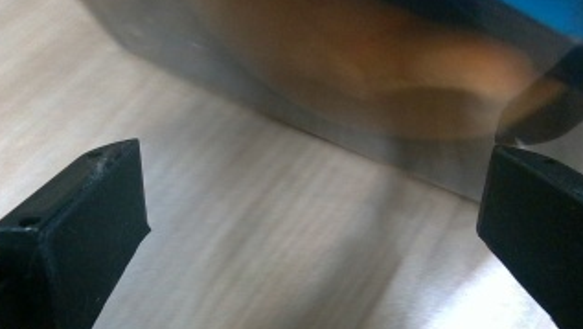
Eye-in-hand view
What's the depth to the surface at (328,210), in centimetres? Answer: 13.9 cm.
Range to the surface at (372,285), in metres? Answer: 0.132 m.
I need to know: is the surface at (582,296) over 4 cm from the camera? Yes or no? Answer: Yes.
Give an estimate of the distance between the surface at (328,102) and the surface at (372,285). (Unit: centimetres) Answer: 6.7 cm.
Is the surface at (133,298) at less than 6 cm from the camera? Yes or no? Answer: No.
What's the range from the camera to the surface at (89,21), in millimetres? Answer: 159 mm.
